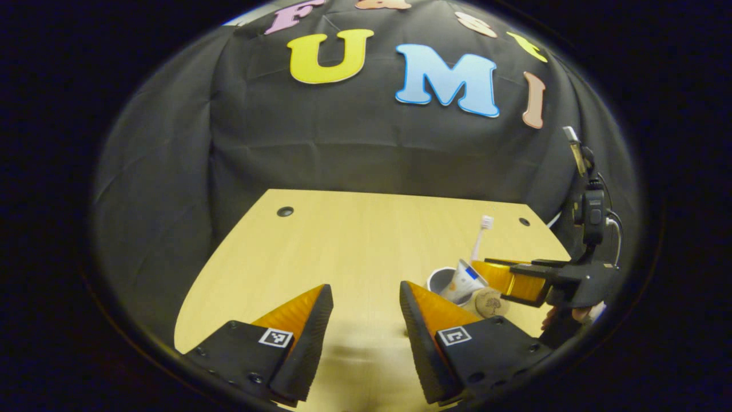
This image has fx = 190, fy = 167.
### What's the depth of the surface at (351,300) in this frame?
~12.8 in.

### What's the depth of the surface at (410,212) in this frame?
~24.3 in.

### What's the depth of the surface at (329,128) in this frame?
~24.6 in.

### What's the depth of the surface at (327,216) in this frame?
~23.2 in.

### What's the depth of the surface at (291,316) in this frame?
~3.7 in.

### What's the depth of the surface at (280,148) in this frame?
~26.9 in.

